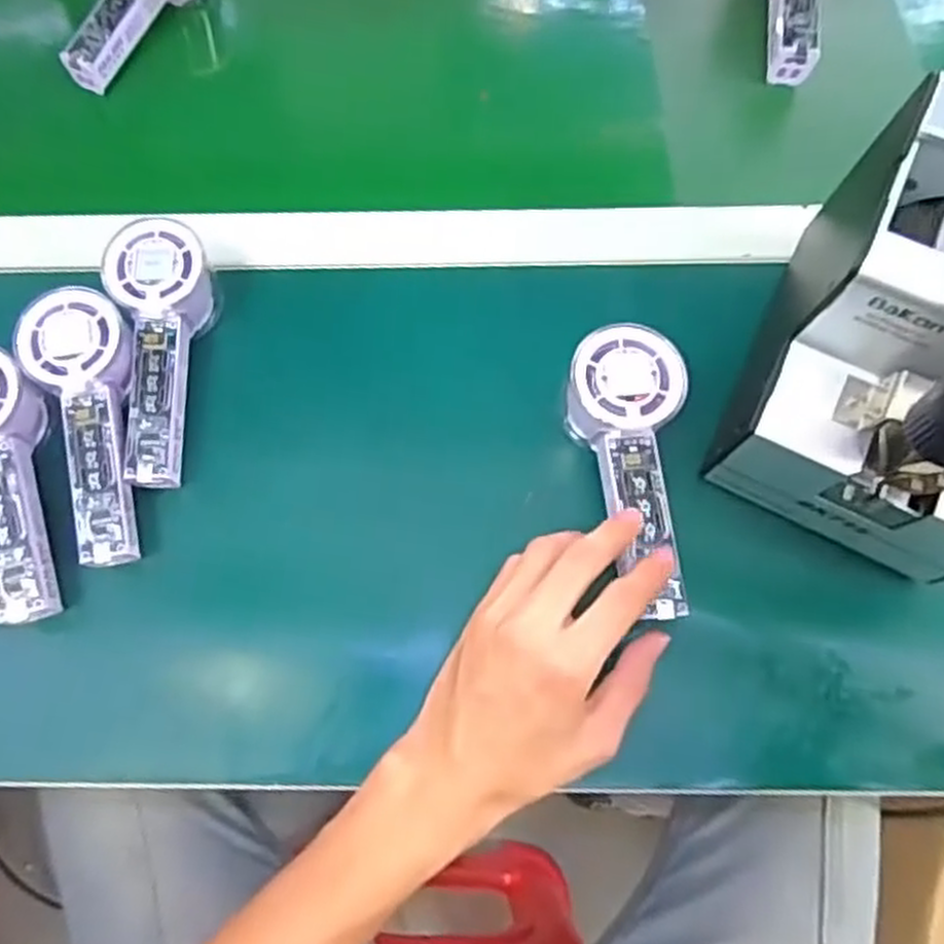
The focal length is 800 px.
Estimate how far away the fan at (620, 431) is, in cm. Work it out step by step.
Endpoints: (646, 327), (644, 619)
Real size ≈ 15.3 cm
Apparent size = √((646 - 644)² + (619 - 327)²) = 292 px
Distance = focal length × real size / apparent size = 800 × 15.3 / 292 = 41.9 cm
